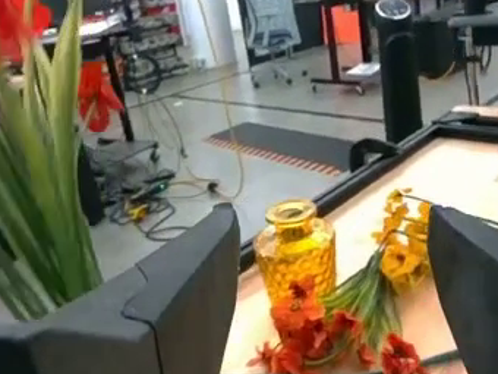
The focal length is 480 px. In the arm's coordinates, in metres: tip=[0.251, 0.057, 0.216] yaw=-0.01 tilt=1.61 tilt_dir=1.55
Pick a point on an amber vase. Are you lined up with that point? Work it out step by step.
Amber vase: pixel (299, 247)
Where the gripper would land if lowered straight down: below the image
Gap right in the image ≈ -0.021 m
Gap up in the image ≈ 0.255 m
Image right, in the arm's axes = (cos(yaw), sin(yaw)) = (cos(-0.01), sin(-0.01)) = (1.000, -0.010)
Image up, in the arm's axes = (-sin(yaw), cos(yaw)) = (0.010, 1.000)
Move = gap right × image right + gap up × image up = -0.021 × (1.000, -0.010) + 0.255 × (0.010, 1.000) = (-0.018, 0.255) m
New position = tip + move = (0.251, 0.057) + (-0.018, 0.255) = (0.233, 0.312) m
Length of the move = √((-0.018)² + 0.255²) = 0.256 m
Lined up (within 0.02 m)? 0.256 ≥ 0.02, so no
